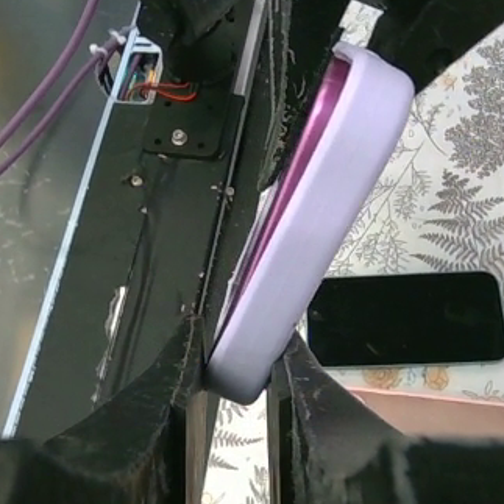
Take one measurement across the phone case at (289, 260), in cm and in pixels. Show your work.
Actual size ≈ 7.0 cm
Endpoints: (227, 396), (382, 61)
Apparent size = √((382 - 227)² + (396 - 61)²) = 369 px
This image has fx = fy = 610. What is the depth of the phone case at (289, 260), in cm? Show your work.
Depth = focal length × actual size / apparent size = 610 × 7.0 / 369 = 11.6 cm
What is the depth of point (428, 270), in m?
0.48
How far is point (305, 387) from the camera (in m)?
0.10
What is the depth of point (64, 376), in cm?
48.2
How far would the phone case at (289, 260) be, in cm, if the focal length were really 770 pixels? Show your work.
Depth = focal length × actual size / apparent size = 770 × 7.0 / 369 = 14.6 cm
